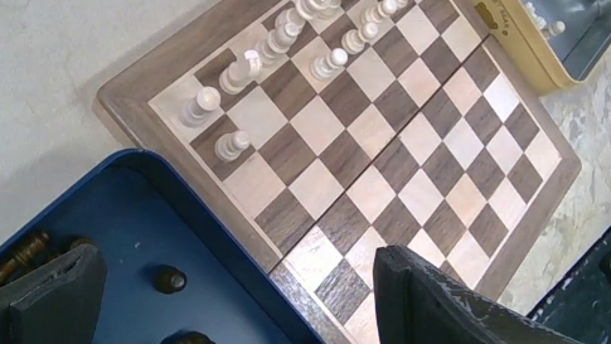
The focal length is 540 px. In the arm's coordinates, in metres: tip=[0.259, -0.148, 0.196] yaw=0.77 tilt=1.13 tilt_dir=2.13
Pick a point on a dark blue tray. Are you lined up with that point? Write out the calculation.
Dark blue tray: pixel (130, 206)
Where the gripper would land if lowered straight down: (129, 281)
Error right in the picture ≈ -0.002 m
Error up in the picture ≈ 0.042 m
Picture right, in the arm's axes = (cos(yaw), sin(yaw)) = (cos(0.77), sin(0.77)) = (0.718, 0.696)
Picture up, in the arm's axes = (-sin(yaw), cos(yaw)) = (-0.696, 0.718)
Move = error right × picture right + error up × picture up = -0.002 × (0.718, 0.696) + 0.042 × (-0.696, 0.718) = (-0.031, 0.029) m
New position = tip + move = (0.259, -0.148) + (-0.031, 0.029) = (0.228, -0.119) m
Distance to move = √((-0.031)² + 0.029²) = 0.042 m
Lined up (within 0.02 m)? 0.042 ≥ 0.02, so no
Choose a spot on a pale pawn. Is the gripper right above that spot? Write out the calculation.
Pale pawn: pixel (204, 103)
Where the gripper would land if lowered straight down: (129, 281)
Error right in the picture ≈ 0.023 m
Error up in the picture ≈ 0.090 m
Picture right, in the arm's axes = (cos(yaw), sin(yaw)) = (cos(0.77), sin(0.77)) = (0.718, 0.696)
Picture up, in the arm's axes = (-sin(yaw), cos(yaw)) = (-0.696, 0.718)
Move = error right × picture right + error up × picture up = 0.023 × (0.718, 0.696) + 0.090 × (-0.696, 0.718) = (-0.046, 0.081) m
New position = tip + move = (0.259, -0.148) + (-0.046, 0.081) = (0.213, -0.067) m
Distance to move = √((-0.046)² + 0.081²) = 0.093 m
Lined up (within 0.02 m)? 0.093 ≥ 0.02, so no
